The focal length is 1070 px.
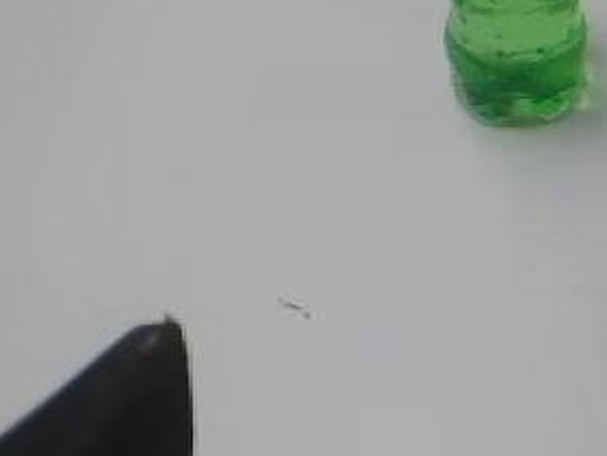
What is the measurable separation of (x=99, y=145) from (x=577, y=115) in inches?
8.31

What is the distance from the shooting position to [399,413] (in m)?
0.388

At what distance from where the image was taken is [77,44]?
53.2 cm

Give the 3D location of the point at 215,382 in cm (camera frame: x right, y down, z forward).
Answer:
(-3.1, 5.6, 40.8)

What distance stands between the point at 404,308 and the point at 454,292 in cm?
2.0

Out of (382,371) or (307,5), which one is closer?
(382,371)

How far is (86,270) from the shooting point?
0.448 meters

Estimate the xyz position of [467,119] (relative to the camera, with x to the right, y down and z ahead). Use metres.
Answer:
(0.072, -0.047, 0.468)

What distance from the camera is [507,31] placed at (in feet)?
1.358

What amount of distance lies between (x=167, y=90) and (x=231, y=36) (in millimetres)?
44

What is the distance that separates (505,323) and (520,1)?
123mm

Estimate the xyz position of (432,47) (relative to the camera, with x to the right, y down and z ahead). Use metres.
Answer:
(0.060, -0.085, 0.499)

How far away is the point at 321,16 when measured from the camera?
52.3 centimetres

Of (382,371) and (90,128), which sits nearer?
(382,371)

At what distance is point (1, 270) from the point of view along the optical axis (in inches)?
17.91

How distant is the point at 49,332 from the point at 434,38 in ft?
0.702

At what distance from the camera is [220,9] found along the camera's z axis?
0.536 meters

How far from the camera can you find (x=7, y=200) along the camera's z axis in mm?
477

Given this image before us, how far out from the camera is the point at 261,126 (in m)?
0.483

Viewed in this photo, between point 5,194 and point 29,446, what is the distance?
39.9 centimetres
